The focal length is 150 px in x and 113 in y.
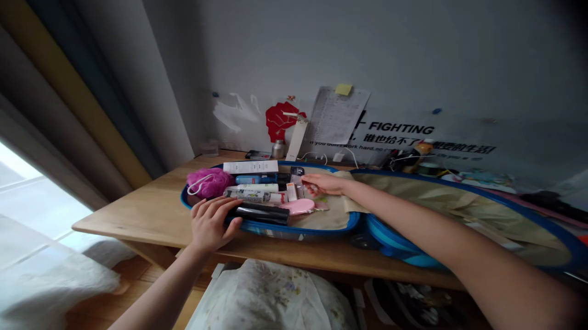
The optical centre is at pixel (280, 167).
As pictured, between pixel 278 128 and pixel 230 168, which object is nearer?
pixel 230 168

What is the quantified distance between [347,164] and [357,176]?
39.3cm

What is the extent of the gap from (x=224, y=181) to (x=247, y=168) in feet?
0.296

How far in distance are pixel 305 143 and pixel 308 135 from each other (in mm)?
58

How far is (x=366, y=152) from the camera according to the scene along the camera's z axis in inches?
30.35

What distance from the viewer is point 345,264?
0.957 feet

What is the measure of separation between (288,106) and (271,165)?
0.409 metres

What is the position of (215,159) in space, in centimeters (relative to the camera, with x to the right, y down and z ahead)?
(-33.7, -5.8, 75.1)

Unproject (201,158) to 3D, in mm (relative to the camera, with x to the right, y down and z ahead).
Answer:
(-405, -63, 740)

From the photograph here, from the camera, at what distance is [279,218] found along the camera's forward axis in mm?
266

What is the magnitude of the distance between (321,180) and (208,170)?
305mm

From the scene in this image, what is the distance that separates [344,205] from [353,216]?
35 mm

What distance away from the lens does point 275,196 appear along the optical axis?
14.54 inches

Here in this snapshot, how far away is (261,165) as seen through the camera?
449mm

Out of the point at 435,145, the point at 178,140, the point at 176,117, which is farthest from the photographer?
the point at 435,145

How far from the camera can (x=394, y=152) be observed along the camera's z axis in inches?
27.44

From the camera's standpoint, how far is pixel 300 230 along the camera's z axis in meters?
0.269

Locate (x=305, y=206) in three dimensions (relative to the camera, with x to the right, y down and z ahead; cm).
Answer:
(5.9, 12.3, 34.4)

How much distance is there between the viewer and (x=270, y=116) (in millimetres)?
679

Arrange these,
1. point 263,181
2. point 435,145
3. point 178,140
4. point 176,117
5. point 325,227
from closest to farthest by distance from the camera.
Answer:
point 325,227
point 263,181
point 176,117
point 178,140
point 435,145

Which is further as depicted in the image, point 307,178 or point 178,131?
point 178,131

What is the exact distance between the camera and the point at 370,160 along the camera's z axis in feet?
2.590
